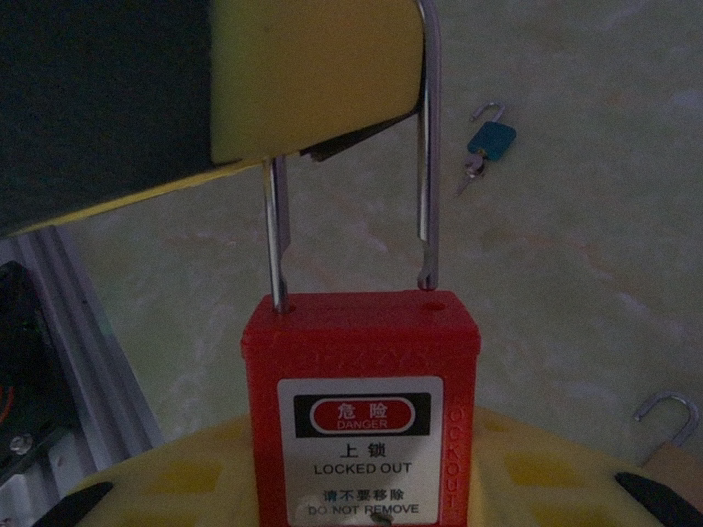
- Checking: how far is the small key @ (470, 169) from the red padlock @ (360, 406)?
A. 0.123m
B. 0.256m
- B
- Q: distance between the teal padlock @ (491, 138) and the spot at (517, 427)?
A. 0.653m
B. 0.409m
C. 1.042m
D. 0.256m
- D
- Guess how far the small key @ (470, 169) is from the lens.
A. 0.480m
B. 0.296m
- B
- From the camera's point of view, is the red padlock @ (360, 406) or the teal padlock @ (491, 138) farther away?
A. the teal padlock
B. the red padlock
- A
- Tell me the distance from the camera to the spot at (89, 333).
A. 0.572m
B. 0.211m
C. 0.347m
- C
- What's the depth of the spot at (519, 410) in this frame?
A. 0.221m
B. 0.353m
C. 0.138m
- A
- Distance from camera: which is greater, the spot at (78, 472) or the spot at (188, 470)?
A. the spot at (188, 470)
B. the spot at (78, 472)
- B
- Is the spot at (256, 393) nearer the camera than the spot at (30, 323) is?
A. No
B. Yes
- B
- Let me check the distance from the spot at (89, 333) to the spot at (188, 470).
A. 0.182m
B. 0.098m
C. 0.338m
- C
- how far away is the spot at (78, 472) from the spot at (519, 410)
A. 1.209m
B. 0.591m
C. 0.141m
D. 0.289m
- D
